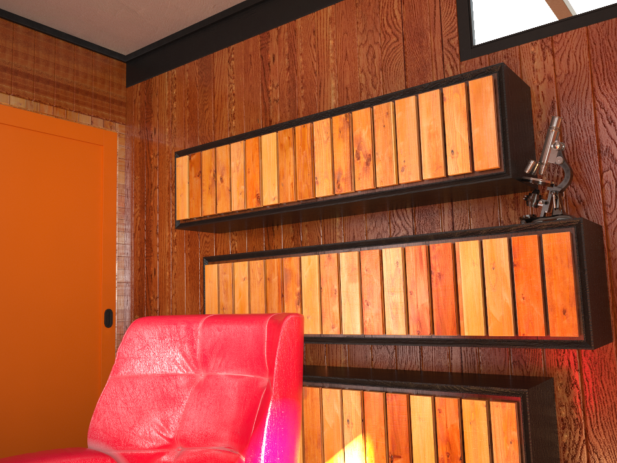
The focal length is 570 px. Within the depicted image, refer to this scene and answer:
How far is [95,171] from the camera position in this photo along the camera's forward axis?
11.4 feet

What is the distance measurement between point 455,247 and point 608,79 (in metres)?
0.79

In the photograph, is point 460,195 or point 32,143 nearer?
point 460,195

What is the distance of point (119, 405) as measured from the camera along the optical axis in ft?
4.84

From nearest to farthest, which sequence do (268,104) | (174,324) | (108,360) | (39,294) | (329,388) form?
(174,324)
(329,388)
(268,104)
(39,294)
(108,360)

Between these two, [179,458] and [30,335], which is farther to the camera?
[30,335]

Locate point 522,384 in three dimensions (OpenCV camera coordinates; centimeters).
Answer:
(70, 50, 186)

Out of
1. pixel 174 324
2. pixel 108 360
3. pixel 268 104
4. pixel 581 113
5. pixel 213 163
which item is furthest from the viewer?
pixel 108 360

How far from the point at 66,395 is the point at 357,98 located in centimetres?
225

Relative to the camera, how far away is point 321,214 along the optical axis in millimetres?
2494

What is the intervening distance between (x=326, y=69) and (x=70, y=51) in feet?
5.45

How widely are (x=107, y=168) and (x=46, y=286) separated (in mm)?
803

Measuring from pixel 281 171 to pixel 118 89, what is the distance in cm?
176

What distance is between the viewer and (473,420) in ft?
6.02

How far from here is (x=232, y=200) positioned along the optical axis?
8.46 ft

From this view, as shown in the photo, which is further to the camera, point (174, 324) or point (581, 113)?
point (581, 113)

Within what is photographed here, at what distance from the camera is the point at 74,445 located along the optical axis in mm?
3201

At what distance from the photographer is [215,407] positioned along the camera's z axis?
1481mm

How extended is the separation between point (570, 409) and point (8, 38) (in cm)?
322

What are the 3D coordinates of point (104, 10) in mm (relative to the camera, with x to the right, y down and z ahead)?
(-1101, -1195, 3113)

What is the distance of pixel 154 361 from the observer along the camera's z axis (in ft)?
5.01

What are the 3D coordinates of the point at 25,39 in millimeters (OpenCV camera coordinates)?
(-1559, -1060, 3185)

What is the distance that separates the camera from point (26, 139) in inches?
124
